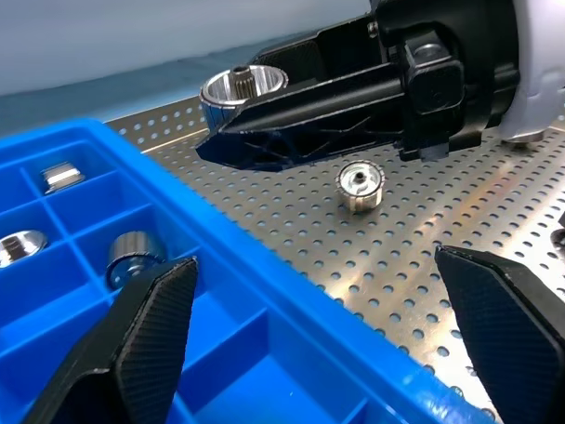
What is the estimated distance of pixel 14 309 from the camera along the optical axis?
0.229 metres

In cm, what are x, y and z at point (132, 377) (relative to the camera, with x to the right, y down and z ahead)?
(-2.6, 2.9, 6.4)

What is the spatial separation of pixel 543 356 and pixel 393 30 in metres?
0.090

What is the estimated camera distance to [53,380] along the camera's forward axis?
60 millimetres

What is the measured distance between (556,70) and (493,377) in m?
0.085

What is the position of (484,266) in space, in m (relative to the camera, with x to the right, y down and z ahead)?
(0.046, 0.013, 0.084)

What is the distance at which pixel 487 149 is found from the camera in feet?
1.349

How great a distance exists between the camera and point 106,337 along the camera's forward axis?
6.5 centimetres

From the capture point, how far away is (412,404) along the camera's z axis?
0.415 ft

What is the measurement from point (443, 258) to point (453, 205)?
262 mm

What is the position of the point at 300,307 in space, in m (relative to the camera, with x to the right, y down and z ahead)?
(0.008, 0.042, 0.162)

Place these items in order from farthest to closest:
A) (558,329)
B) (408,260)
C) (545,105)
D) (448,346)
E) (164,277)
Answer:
(408,260)
(448,346)
(545,105)
(164,277)
(558,329)

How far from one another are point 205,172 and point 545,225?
325 mm

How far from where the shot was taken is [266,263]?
183 mm

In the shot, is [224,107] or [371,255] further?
[371,255]

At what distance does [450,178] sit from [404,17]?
30.0 centimetres

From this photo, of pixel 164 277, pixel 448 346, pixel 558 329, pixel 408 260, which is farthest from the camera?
pixel 408 260

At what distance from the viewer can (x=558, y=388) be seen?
0.061 m

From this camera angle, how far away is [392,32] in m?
0.106

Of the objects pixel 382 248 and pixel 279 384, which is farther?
pixel 382 248

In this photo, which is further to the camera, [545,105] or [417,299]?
[417,299]

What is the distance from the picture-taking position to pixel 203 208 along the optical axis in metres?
0.218

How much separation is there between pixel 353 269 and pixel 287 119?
192 mm
